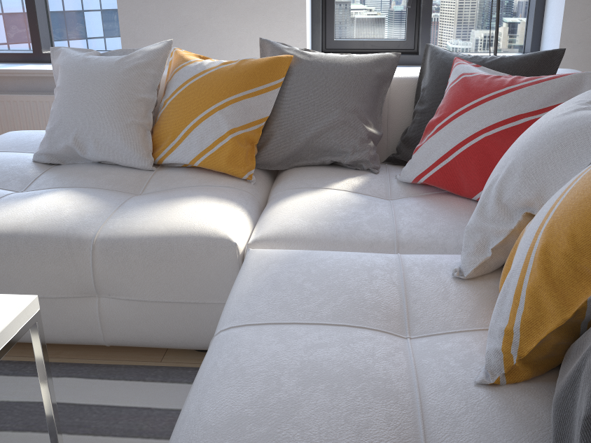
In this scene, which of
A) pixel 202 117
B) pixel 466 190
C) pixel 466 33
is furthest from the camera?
pixel 466 33

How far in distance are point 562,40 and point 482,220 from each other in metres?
2.16

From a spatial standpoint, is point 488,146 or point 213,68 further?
point 213,68

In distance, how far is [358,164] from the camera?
87.0 inches

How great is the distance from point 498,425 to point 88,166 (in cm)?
178

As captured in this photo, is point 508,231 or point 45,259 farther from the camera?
point 45,259

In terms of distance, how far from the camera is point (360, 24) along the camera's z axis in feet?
11.9

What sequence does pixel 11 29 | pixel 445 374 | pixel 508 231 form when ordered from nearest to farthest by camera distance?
pixel 445 374
pixel 508 231
pixel 11 29

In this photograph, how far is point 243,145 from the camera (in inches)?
85.2

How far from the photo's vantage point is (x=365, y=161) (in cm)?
220

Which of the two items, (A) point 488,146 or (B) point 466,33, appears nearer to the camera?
(A) point 488,146

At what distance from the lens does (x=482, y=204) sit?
4.65 feet

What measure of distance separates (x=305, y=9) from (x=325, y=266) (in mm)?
2090

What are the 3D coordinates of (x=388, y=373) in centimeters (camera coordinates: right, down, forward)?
(16, 27, 110)

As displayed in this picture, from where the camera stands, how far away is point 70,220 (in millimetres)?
1820

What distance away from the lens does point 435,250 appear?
1.65 metres

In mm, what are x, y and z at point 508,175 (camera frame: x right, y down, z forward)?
(479, -104, 1384)

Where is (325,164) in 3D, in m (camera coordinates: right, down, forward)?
(0.11, -0.21, 2.25)

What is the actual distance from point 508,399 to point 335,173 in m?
1.25

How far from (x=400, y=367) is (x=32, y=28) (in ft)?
11.2

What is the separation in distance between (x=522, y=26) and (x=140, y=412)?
9.93 feet

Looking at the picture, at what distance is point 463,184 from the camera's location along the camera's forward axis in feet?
6.20

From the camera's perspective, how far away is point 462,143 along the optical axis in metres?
1.87
